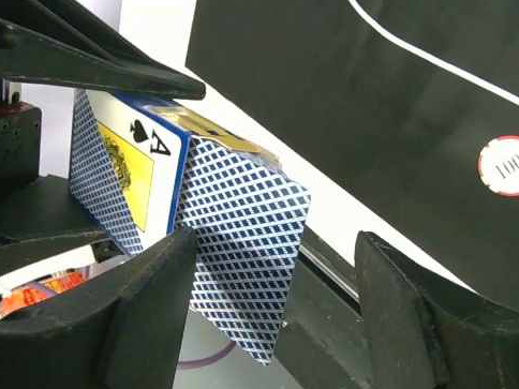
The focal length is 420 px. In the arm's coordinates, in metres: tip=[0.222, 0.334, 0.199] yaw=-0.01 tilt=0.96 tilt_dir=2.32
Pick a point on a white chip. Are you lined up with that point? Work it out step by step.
White chip: pixel (512, 165)
Going straight down, the gripper lands at: (275, 238)
Offset right in the image ≈ 0.021 m
Offset up in the image ≈ 0.003 m
Image right, in the arm's axes = (cos(yaw), sin(yaw)) = (cos(-0.01), sin(-0.01)) = (1.000, -0.010)
Image up, in the arm's axes = (-sin(yaw), cos(yaw)) = (0.010, 1.000)
Move = offset right · image right + offset up · image up = 0.021 · (1.000, -0.010) + 0.003 · (0.010, 1.000) = (0.021, 0.003) m
Goal = tip + move = (0.222, 0.334) + (0.021, 0.003) = (0.243, 0.337) m
Length of the move = √(0.021² + 0.003²) = 0.021 m
Lined up (within 0.02 m)? 0.021 ≥ 0.02, so no
